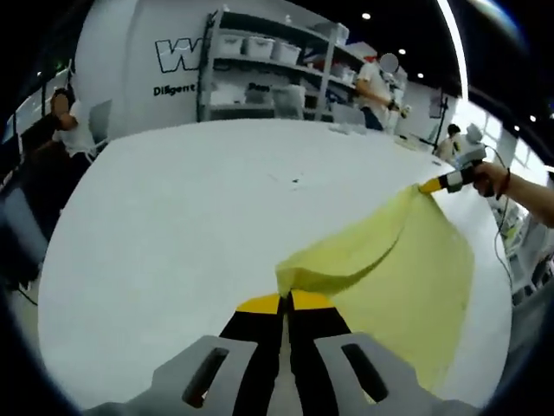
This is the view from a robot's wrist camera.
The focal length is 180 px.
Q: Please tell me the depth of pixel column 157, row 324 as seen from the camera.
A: approx. 10.7 centimetres
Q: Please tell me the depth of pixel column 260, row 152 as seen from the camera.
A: approx. 43.7 centimetres
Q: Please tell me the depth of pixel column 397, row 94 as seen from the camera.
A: approx. 325.2 centimetres
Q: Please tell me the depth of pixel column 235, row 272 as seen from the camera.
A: approx. 16.8 centimetres
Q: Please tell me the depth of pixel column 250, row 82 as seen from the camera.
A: approx. 209.6 centimetres
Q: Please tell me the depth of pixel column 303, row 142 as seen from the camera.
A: approx. 56.4 centimetres
